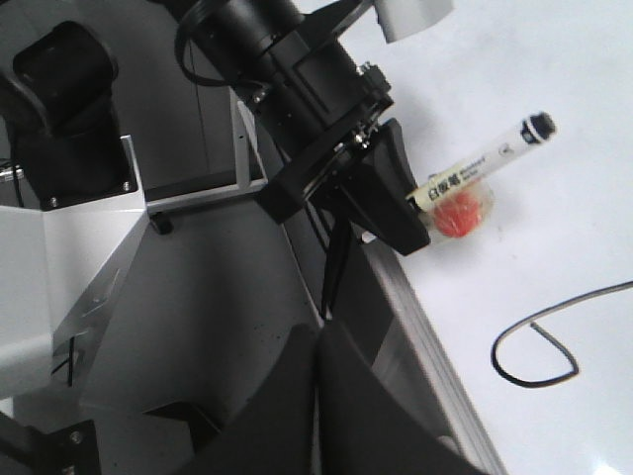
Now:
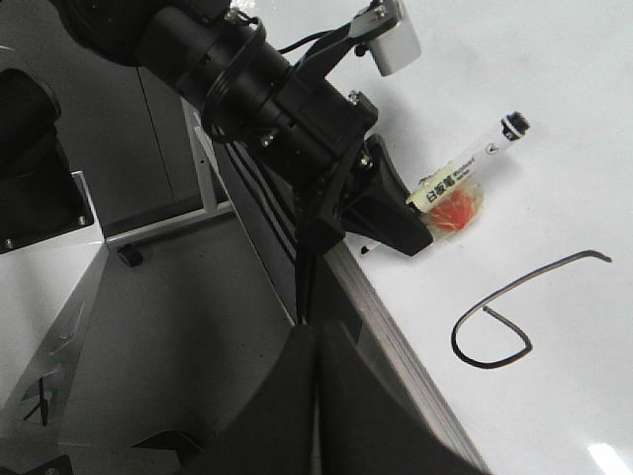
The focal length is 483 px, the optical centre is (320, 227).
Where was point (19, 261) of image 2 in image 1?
[62, 221]
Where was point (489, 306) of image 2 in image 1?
[536, 322]
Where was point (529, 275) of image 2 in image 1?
[584, 296]
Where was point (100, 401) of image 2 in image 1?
[120, 362]
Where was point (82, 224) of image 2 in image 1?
[126, 190]
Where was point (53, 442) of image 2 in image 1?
[77, 400]
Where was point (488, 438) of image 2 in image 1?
[520, 459]
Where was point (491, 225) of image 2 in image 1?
[547, 239]
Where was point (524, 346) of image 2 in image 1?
[571, 369]
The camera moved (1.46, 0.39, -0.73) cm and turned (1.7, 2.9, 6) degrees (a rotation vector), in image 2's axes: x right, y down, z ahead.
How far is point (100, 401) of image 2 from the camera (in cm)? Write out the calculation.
In image 1: (120, 362)
Lens distortion: small
Corrected for the turn = (120, 362) rotated by (-1.7, -2.9, -6) degrees = (105, 403)
Parallax in x = 105 - 100 = 5 px, too small to triangulate
Estimated depth ≈ 112.8 cm
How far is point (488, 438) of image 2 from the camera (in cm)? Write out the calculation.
In image 1: (520, 459)
Lens distortion: small
Corrected for the turn = (520, 459) rotated by (-1.7, -2.9, -6) degrees = (518, 451)
Parallax in x = 518 - 488 = 30 px
Pixels from centre = 518 - 320 = 198 px
Depth = (focal length * move right - pixels from centre * move ahead) / parallax = (483 * 1.46 - 198 * (-0.73)) / 30 = (705.18 - (-144.54)) / 30 = 849.72 / 30 = 28.3 cm
